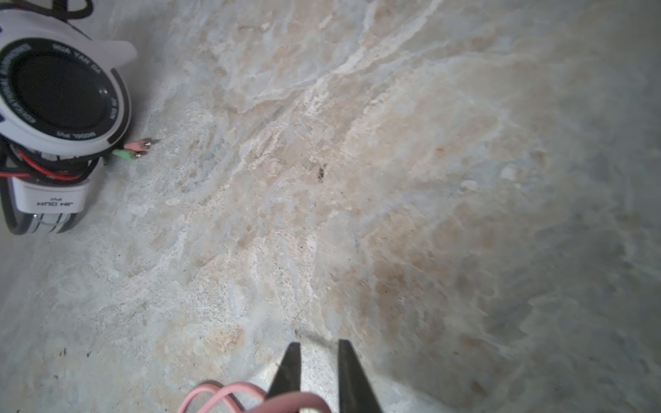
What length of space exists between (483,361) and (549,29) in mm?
142

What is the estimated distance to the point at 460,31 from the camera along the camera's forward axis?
0.398ft

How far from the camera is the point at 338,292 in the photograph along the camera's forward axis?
130 millimetres

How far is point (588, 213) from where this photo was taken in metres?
0.092

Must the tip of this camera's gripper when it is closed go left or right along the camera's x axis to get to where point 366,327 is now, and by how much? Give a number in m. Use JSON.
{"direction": "right", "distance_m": 0.026}

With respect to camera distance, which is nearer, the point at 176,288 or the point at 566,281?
the point at 566,281

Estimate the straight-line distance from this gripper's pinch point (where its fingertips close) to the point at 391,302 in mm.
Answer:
47

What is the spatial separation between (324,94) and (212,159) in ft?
0.331

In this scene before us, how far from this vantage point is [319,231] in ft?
0.458

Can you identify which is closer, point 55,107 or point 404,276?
point 404,276

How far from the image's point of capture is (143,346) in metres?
0.192

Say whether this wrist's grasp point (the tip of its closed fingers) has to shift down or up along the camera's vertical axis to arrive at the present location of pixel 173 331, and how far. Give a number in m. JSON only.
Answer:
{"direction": "down", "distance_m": 0.028}

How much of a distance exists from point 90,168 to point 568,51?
0.369 metres

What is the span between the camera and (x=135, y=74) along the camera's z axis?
25.5cm

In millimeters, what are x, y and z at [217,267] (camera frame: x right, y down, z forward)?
(-74, 31, 170)

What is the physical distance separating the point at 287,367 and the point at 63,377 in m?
0.317

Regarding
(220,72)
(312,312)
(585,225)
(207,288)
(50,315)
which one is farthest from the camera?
(50,315)

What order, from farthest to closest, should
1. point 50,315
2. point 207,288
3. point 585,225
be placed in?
point 50,315 → point 207,288 → point 585,225

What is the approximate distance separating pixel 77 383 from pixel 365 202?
1.048 feet

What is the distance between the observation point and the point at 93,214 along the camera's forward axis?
0.254 metres

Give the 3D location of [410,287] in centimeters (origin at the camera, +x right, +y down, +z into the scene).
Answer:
(4.6, 3.0, 11.5)

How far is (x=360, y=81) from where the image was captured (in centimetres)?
14.1

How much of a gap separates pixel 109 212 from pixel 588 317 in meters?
0.357

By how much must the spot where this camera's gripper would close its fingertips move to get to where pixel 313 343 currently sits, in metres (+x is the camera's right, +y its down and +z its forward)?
(-0.002, 0.014, 0.038)

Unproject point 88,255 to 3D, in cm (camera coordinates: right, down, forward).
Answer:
(-24.4, 3.2, 24.7)

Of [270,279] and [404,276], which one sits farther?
[270,279]

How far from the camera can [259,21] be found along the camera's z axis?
18.6 centimetres
